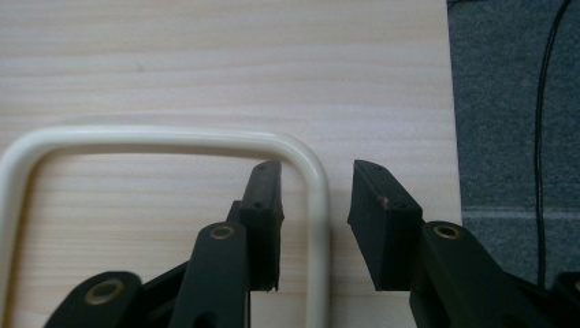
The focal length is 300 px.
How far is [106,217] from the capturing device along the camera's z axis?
14.9 centimetres

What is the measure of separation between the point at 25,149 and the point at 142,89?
0.071 metres

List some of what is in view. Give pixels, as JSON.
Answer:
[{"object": "black cable", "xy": [539, 123]}]

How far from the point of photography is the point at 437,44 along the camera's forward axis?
144 mm

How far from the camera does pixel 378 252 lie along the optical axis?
0.078 meters

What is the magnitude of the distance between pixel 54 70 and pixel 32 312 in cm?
12.6

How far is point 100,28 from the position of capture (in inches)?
6.38

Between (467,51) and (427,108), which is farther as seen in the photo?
(467,51)

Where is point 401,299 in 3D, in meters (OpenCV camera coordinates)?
(0.050, 0.060, 0.132)

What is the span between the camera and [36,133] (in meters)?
0.157

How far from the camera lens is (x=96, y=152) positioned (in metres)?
0.153

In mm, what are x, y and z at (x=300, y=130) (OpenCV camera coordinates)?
(5, -16, 145)

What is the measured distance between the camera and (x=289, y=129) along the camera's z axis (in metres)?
0.146

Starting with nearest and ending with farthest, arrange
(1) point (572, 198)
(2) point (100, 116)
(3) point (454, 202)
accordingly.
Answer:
(3) point (454, 202)
(2) point (100, 116)
(1) point (572, 198)

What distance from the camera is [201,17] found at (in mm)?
157

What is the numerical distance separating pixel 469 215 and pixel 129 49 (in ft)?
2.666

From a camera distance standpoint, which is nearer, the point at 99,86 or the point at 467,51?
the point at 99,86

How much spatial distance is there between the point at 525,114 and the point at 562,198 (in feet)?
0.740
